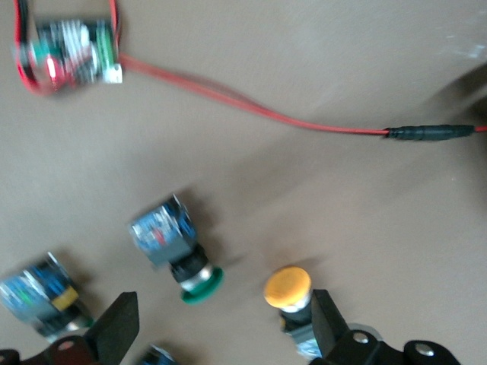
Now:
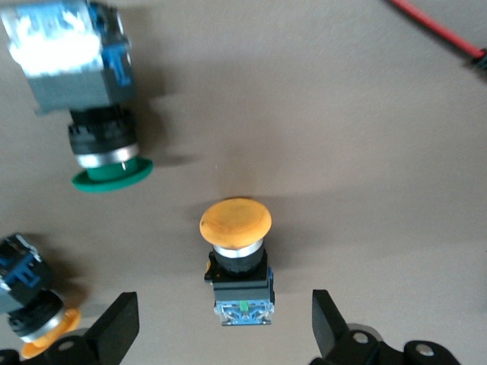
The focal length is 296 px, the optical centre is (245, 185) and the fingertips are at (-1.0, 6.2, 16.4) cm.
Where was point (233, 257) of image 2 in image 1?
[295, 310]
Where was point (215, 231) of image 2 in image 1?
[276, 298]
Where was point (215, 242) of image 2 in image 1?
[279, 305]
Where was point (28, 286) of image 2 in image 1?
out of view
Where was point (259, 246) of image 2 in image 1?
[308, 297]
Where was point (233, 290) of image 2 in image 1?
[304, 333]
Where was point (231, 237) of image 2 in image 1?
[287, 298]
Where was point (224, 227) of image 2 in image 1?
[280, 293]
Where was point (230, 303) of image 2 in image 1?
[307, 343]
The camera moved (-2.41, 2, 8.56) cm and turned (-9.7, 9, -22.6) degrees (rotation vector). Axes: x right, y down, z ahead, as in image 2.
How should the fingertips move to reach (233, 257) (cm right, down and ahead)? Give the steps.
Match in image 1: (295, 310)
Lens distortion: small
With the camera's turn undone = (295, 310) rotated by (9.7, -9, 22.6) degrees = (208, 255)
Disparity in x = 208 - 233 = -25 px
Pixels from centre = 208 - 245 = -37 px
Depth = (focal length * move right - pixels from centre * move ahead) / disparity = (296 * (-2.41) - (-37) * 8.56) / (-25) = (-713.36 - (-316.72)) / (-25) = -396.64 / (-25) = 15.9 cm
Right of the camera = (x - centre x) * depth / focal length = (233 - 245) * 15.9 / 296 = -0.6 cm
Down from the camera = (y - centre y) * depth / focal length = (257 - 185) * 15.9 / 296 = 3.9 cm
From the fingertips = (right, down, depth) - fingertips = (-0.6, 3.9, 15.9) - (-1.0, 6.2, 16.4) = (0.4, -2.3, -0.5) cm
Is that point where the fingertips would close? no
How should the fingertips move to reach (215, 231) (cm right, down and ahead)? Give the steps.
Match in image 1: (276, 298)
Lens distortion: small
With the camera's turn undone = (276, 298) rotated by (9.7, -9, 22.6) degrees = (196, 239)
Disparity in x = 196 - 215 = -19 px
Pixels from centre = 196 - 245 = -49 px
Depth = (focal length * move right - pixels from centre * move ahead) / disparity = (296 * (-2.41) - (-49) * 8.56) / (-19) = (-713.36 - (-419.44)) / (-19) = -293.92 / (-19) = 15.5 cm
Right of the camera = (x - centre x) * depth / focal length = (215 - 245) * 15.5 / 296 = -1.6 cm
Down from the camera = (y - centre y) * depth / focal length = (231 - 185) * 15.5 / 296 = 2.4 cm
From the fingertips = (right, down, depth) - fingertips = (-1.6, 2.4, 15.5) - (-1.0, 6.2, 16.4) = (-0.6, -3.8, -0.9) cm
Is that point where the fingertips would close? no
